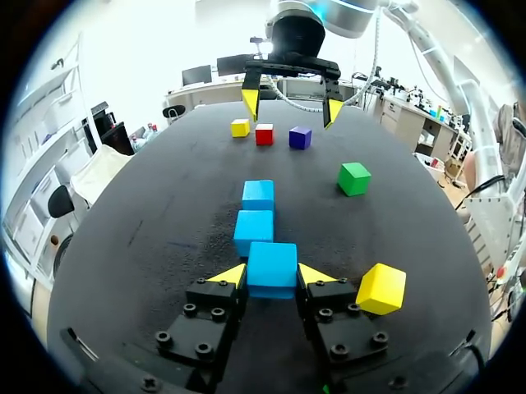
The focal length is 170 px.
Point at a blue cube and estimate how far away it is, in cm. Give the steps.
Position in the image: (271, 265)
Edge pixels: (246, 269), (296, 271)
Span in the image = sqrt((296 - 246)**2 + (271 - 269)**2) = 50 px
Actual span ~ 2.9 cm
Distance from the camera = focal length * actual span / span in the image = 170 * 2.9 / 50 = 9.9 cm
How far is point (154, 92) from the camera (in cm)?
182.4
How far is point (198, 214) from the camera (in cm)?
18.7
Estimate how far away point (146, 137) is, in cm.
150.9
